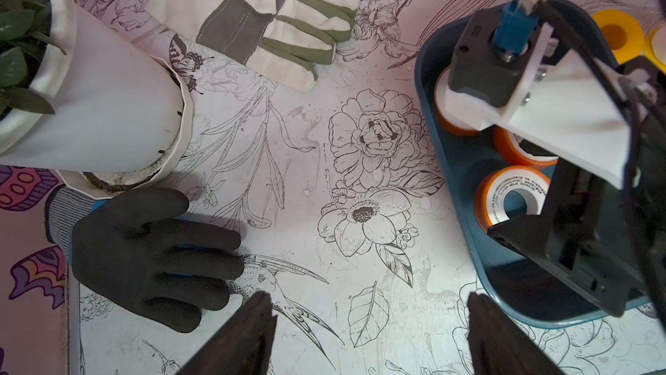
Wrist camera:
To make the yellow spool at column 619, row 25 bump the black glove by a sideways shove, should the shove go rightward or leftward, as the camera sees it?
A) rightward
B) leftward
B) leftward
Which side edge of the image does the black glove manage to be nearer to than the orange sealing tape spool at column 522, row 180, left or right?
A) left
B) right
A) left
